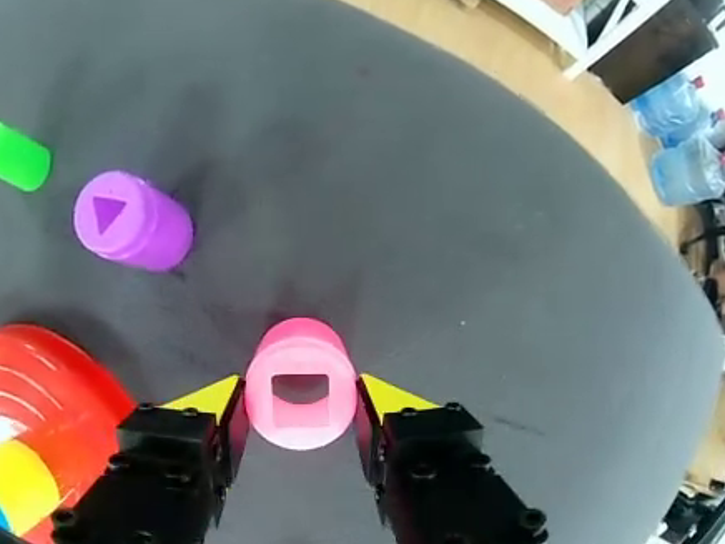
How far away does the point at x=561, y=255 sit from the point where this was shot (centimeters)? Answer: Maybe 18.5 cm.
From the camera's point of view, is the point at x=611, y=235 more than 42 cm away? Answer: no
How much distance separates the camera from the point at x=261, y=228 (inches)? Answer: I'd estimate 6.1 in.
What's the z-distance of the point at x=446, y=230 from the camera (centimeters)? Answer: Close to 17.1 cm.
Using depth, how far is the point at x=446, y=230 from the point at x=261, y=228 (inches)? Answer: Approximately 3.5 in.
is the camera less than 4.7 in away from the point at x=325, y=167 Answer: no
